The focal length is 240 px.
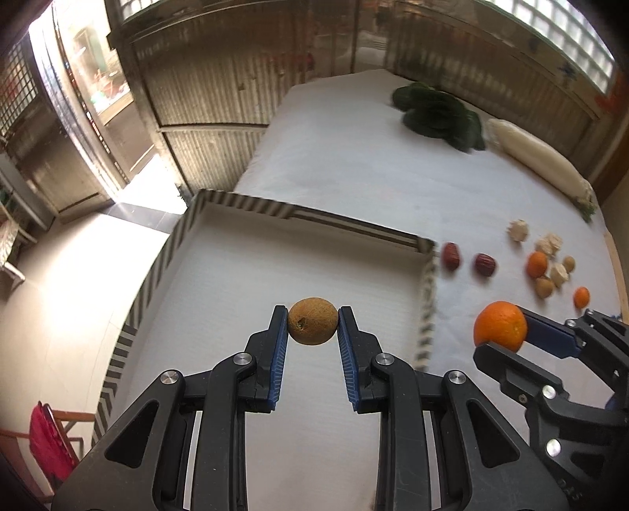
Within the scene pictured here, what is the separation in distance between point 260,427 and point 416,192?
283mm

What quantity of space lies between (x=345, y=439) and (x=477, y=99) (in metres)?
0.697

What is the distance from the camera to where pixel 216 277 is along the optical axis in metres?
0.205

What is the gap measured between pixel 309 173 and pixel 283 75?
45.8 cm

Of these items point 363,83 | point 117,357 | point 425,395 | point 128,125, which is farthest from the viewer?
point 128,125

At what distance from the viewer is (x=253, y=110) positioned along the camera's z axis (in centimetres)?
63.4

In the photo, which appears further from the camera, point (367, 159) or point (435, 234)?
point (367, 159)

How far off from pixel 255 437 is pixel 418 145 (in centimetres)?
39.6

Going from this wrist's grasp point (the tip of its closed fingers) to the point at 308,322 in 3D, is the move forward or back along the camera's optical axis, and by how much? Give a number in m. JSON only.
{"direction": "back", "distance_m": 0.023}

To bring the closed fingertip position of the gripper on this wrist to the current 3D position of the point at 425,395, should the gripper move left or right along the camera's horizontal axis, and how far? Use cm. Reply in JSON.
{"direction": "right", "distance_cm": 3.8}

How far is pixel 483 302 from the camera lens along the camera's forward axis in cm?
19.3

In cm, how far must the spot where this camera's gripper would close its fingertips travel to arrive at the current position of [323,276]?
7.8

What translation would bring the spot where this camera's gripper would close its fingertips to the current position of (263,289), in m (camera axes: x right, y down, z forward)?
(-0.040, -0.008, 0.070)

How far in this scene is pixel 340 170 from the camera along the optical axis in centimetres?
27.3

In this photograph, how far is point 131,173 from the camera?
1406 mm

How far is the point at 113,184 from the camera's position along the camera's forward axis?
1.272m

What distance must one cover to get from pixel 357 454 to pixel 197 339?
0.521ft

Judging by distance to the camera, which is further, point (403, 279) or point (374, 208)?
point (374, 208)

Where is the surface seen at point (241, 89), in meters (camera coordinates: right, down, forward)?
(-0.207, -0.494, 0.567)

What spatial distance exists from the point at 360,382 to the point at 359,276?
0.139 meters

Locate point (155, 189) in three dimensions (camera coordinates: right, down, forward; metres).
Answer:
(-1.073, -0.465, 1.373)

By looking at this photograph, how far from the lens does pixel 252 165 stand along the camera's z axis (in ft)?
0.988

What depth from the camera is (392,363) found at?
0.076 metres

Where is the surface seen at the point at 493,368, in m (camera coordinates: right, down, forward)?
(0.091, 0.056, 0.086)

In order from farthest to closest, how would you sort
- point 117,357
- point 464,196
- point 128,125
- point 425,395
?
point 128,125
point 464,196
point 117,357
point 425,395

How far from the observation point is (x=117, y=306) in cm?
96.9

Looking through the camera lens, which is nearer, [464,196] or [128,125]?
[464,196]
